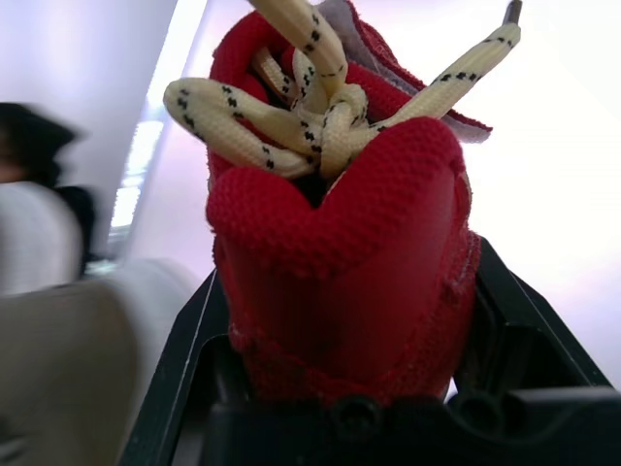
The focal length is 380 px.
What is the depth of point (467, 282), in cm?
6.5
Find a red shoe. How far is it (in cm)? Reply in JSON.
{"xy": [393, 232], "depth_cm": 5.5}
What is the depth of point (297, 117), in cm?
6.7
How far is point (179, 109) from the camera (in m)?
0.06
